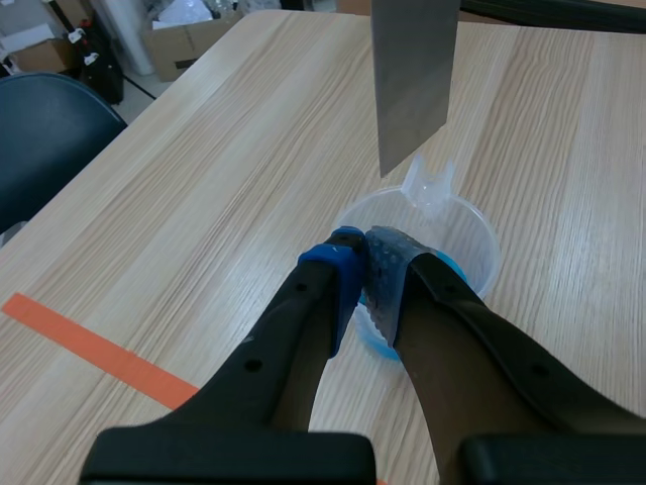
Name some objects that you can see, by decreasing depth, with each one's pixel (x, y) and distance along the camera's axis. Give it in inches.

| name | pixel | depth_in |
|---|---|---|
| cardboard box | [173, 50] | 68.6 |
| cardboard box | [49, 56] | 65.7 |
| dark blue chair | [52, 125] | 18.2 |
| orange tape strip | [172, 391] | 10.9 |
| clear plastic cup | [425, 207] | 9.5 |

